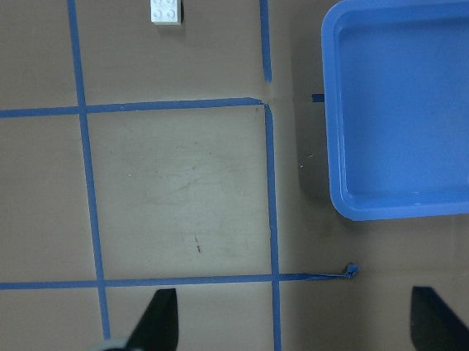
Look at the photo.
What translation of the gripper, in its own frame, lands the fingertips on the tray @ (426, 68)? Right by 18.8 cm, up by 13.1 cm, forward by 33.3 cm.
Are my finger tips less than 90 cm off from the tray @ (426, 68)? Yes.
